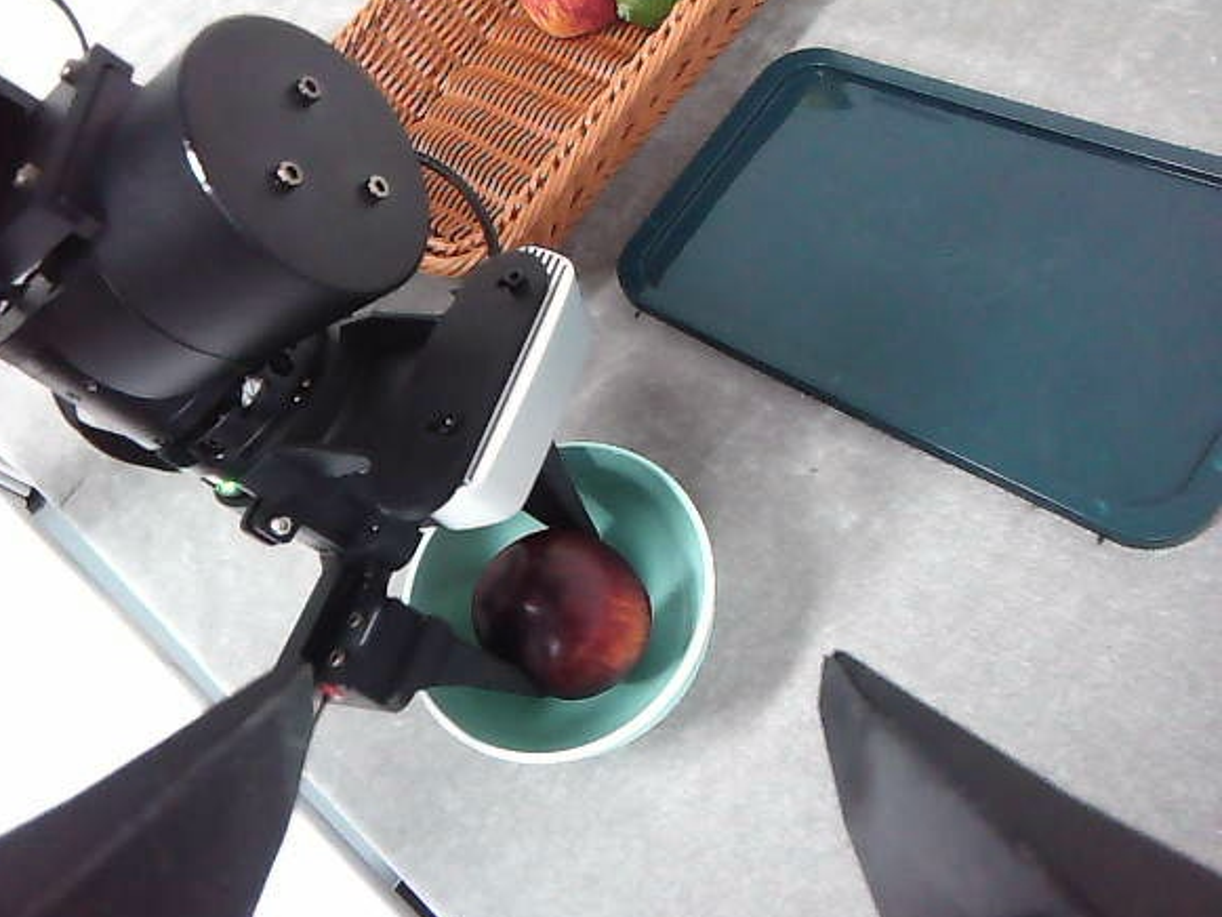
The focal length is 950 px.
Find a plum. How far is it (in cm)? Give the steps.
Location: (560, 602)
Endpoints: (494, 559), (636, 661)
Size in the image = √((636 - 494)² + (661 - 559)²) = 175 px
Real size ≈ 5.7 cm
Depth = focal length · real size / size in the image = 950 · 5.7 / 175 = 30.9 cm
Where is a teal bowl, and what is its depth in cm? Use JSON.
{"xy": [644, 514], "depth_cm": 33.7}
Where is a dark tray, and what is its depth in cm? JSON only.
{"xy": [985, 272], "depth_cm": 39.2}
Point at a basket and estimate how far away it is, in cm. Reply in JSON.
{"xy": [537, 114], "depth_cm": 51.5}
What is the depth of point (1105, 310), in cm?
36.8
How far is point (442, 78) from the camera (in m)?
0.551
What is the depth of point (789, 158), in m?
0.453
